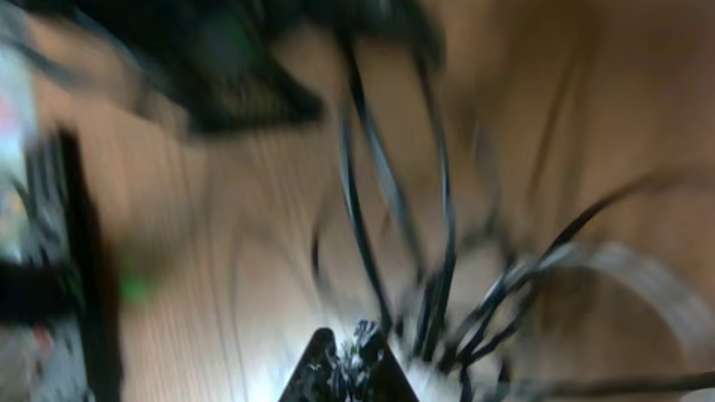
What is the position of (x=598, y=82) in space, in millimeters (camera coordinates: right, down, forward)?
(152, -75, 314)

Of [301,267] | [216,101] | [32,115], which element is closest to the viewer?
[216,101]

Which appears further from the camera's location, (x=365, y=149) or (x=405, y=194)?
(x=365, y=149)

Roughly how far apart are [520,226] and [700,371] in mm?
115

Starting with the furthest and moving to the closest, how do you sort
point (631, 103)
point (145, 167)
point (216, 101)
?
point (145, 167), point (631, 103), point (216, 101)

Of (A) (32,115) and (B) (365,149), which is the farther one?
(A) (32,115)

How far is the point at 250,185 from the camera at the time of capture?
409 millimetres

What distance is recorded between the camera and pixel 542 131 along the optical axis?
32.0 centimetres

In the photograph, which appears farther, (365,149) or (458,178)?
(365,149)

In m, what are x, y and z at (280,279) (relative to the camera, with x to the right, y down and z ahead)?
(-0.059, 0.060, 0.371)

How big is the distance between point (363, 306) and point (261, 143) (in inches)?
6.68

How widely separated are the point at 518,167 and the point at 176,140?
315 mm

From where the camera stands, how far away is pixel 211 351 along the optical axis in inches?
14.94

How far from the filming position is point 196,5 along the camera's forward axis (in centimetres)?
14.9

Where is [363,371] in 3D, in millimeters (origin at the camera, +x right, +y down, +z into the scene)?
(1, 26, 74)

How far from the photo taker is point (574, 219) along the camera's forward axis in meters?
0.298

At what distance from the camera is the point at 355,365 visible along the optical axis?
0.252 ft

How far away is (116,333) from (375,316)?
250 millimetres

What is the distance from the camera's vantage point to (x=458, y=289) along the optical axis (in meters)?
0.314

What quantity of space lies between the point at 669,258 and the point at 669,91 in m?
0.100

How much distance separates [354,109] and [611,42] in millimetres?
181

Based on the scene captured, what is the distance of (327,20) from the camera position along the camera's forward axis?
5.88 inches

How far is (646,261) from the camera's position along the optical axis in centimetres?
27.6
